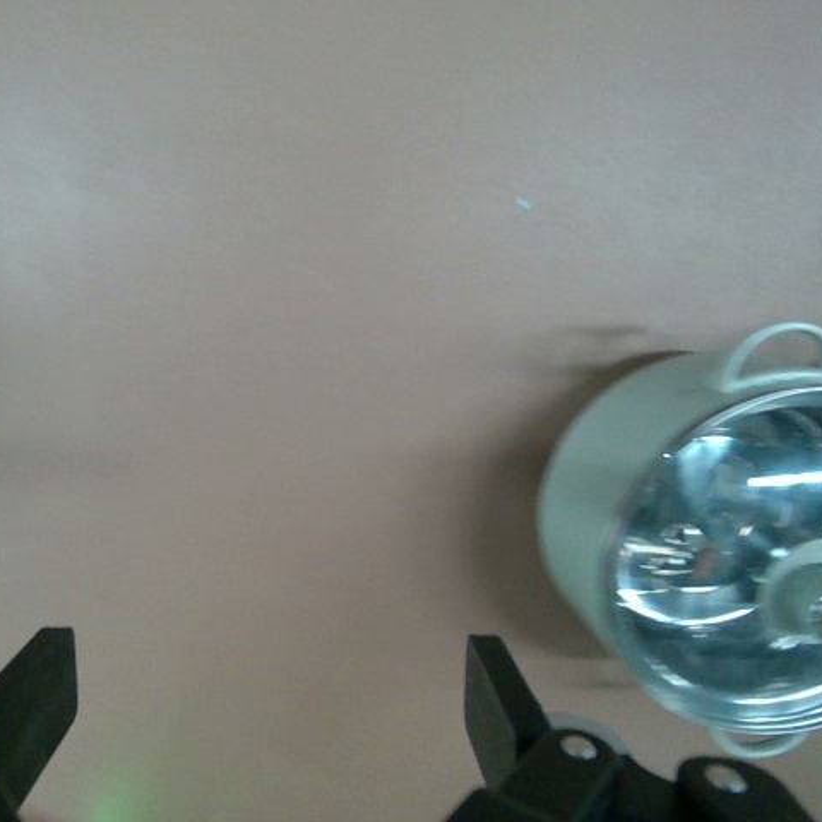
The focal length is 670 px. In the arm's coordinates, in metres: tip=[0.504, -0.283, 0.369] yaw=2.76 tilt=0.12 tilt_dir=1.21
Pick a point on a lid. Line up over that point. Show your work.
Lid: at (732, 577)
Where the gripper would land: (299, 400)
Error right in the image ≈ 0.313 m
Error up in the image ≈ -0.122 m
Image right, in the arm's axes = (cos(yaw), sin(yaw)) = (cos(2.76), sin(2.76)) = (-0.928, 0.372)
Image up, in the arm's axes = (-sin(yaw), cos(yaw)) = (-0.372, -0.928)
Move = error right * image right + error up * image up = 0.313 * (-0.928, 0.372) + (-0.122) * (-0.372, -0.928) = (-0.245, 0.230) m
Target = tip + move = (0.504, -0.283) + (-0.245, 0.230) = (0.259, -0.053) m
Distance to move = sqrt((-0.245)^2 + 0.230^2) = 0.336 m
Lined up before moving (within 0.02 m)? 0.336 >= 0.02, so no
